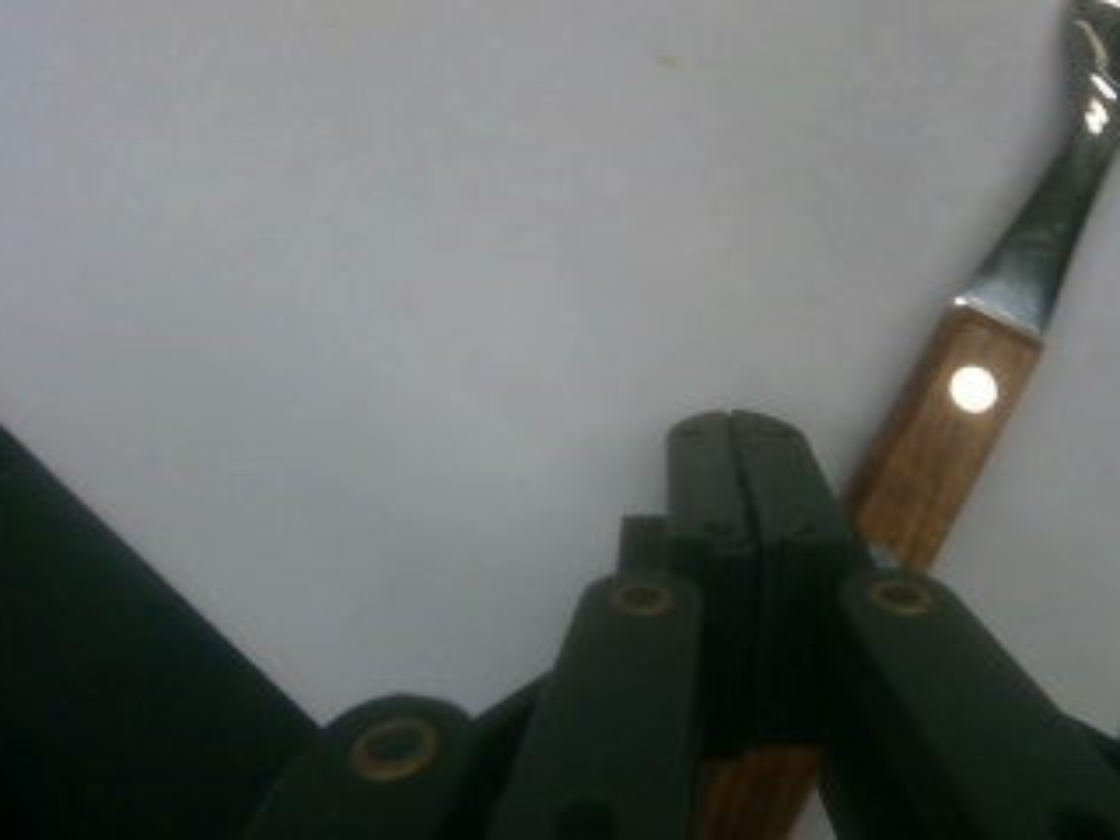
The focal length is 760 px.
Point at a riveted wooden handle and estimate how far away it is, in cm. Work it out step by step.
Position in the image: (964, 390)
Edges: (889, 409), (985, 460)
Span in pixels = sqrt((985 - 889)^2 + (460 - 409)^2) = 109 px
True span ≈ 1.5 cm
Distance = focal length * true span / span in pixels = 760 * 1.5 / 109 = 10.5 cm
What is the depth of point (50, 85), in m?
0.120
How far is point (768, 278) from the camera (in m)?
0.116
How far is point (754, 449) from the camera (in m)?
0.088
